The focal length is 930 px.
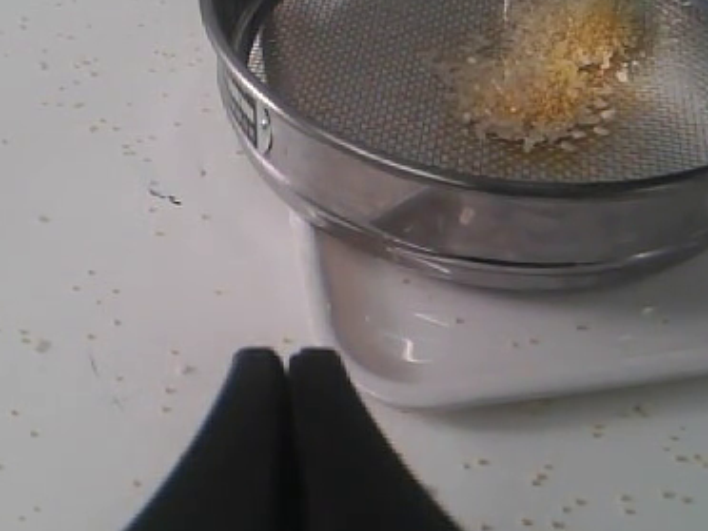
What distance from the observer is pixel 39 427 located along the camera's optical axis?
10.41 inches

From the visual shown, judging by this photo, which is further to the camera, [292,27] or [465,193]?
[292,27]

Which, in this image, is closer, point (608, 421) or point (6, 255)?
point (608, 421)

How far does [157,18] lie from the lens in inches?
15.34

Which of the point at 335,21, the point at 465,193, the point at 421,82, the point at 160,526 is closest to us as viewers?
the point at 160,526

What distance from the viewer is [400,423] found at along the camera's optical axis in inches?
10.64

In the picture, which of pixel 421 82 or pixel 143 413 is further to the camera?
pixel 421 82

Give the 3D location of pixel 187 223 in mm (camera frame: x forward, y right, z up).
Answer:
(312, -56, 14)

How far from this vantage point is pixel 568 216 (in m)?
0.253

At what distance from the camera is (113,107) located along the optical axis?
0.351m

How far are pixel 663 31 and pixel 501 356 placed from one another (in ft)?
0.495

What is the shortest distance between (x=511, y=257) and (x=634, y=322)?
4.6cm

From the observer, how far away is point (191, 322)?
0.287 m

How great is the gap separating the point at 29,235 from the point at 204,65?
0.104 meters

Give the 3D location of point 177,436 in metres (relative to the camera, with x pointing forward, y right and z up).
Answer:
(0.263, -0.049, -0.047)

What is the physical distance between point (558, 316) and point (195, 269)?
11.3cm

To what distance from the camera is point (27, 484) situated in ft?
0.832

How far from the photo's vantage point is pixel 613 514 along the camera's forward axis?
256 mm

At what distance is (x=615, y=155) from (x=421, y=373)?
0.095 m

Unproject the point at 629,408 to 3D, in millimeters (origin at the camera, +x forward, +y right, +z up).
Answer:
(275, 76, -39)

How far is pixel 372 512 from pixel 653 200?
19.2 cm

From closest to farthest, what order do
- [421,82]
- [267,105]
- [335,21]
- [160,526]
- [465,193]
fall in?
[160,526]
[465,193]
[267,105]
[421,82]
[335,21]

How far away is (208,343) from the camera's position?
0.925 ft
